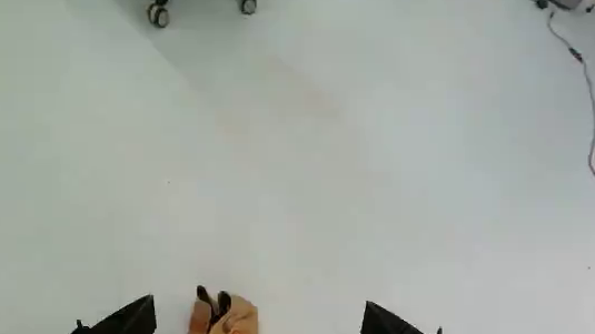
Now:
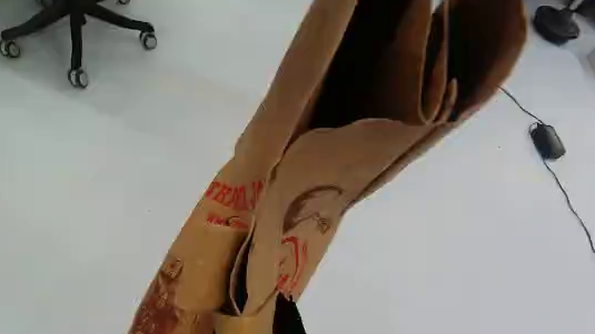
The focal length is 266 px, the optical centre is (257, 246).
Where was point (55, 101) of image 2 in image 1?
[125, 30]
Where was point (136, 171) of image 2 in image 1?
[174, 135]
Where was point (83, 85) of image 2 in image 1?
[161, 25]
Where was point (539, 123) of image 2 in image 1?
out of view
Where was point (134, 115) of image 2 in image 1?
[198, 75]
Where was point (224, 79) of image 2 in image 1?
[310, 72]
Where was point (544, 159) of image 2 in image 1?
out of view
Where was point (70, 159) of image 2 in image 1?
[113, 96]
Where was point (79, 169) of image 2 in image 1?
[117, 110]
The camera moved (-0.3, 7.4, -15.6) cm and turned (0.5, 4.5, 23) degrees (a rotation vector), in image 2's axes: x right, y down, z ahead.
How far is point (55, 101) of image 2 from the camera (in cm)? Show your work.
In image 1: (125, 30)
Lens distortion: small
Corrected for the turn = (125, 30) rotated by (-0.5, -4.5, -23) degrees = (20, 98)
Parallax in x = 20 - 55 = -35 px
Pixels from centre = 20 - 257 = -237 px
Depth = (focal length * move right - pixels from centre * move ahead) / parallax = (266 * (-0.3) - (-237) * (-15.6)) / (-35) = (-79.8 - 3697.2) / (-35) = -3777 / (-35) = 107.9 cm
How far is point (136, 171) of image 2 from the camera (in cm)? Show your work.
In image 1: (174, 135)
Lens distortion: small
Corrected for the turn = (174, 135) rotated by (-0.5, -4.5, -23) degrees = (113, 181)
Parallax in x = 113 - 136 = -23 px
Pixels from centre = 113 - 257 = -144 px
Depth = (focal length * move right - pixels from centre * move ahead) / parallax = (266 * (-0.3) - (-144) * (-15.6)) / (-23) = (-79.8 - 2246.4) / (-23) = -2326.2 / (-23) = 101.1 cm
